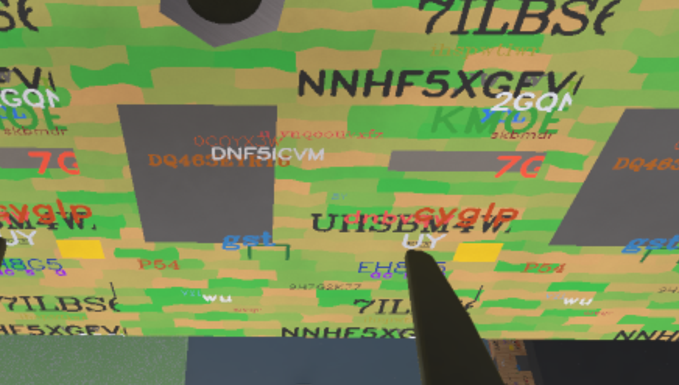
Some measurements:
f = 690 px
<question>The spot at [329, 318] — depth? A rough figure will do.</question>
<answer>417mm.</answer>
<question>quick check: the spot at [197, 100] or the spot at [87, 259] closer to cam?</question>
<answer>The nearer one is the spot at [197, 100].</answer>
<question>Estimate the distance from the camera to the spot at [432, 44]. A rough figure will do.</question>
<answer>259mm from the camera.</answer>
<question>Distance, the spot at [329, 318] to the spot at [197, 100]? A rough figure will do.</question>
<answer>About 191mm, straight-line.</answer>
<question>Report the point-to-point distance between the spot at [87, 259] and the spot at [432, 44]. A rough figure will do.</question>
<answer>My estimate is 212mm.</answer>
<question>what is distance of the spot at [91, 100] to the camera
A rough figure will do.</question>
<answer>Roughly 266mm.</answer>
